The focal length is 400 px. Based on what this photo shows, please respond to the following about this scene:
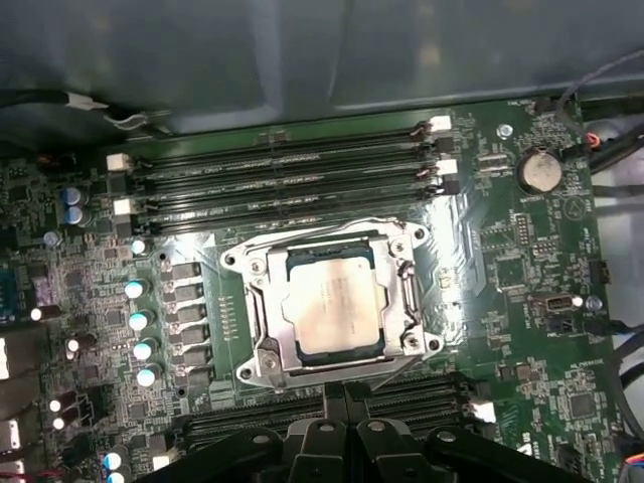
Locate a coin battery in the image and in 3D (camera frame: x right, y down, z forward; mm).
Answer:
[539,171], at (111, -37, 199)

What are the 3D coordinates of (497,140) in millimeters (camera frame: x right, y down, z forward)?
(91, -54, 204)

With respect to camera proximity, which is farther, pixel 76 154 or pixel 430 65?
pixel 76 154

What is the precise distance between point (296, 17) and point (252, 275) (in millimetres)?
113

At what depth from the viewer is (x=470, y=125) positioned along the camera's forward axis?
0.667 feet

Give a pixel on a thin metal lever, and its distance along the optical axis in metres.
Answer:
[411, 292], 0.194 metres

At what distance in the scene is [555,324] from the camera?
0.668 feet

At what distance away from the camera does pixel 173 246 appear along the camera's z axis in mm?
192

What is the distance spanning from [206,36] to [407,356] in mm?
161

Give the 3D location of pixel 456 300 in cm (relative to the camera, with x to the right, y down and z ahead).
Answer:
(6.9, 2.7, 20.2)

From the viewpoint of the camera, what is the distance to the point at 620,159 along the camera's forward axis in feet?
0.714

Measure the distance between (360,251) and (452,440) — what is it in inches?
4.08

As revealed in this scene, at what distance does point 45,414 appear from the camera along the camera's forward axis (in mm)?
187

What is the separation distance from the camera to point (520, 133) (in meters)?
0.205

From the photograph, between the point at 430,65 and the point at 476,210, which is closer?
the point at 430,65

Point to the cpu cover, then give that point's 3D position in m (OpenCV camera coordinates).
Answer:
(263,307), at (-0.027, 0.029, 0.190)

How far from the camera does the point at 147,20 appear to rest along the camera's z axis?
108mm

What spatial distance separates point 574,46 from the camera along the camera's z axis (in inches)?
6.19

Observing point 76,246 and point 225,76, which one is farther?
point 76,246

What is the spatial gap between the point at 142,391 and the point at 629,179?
286 mm
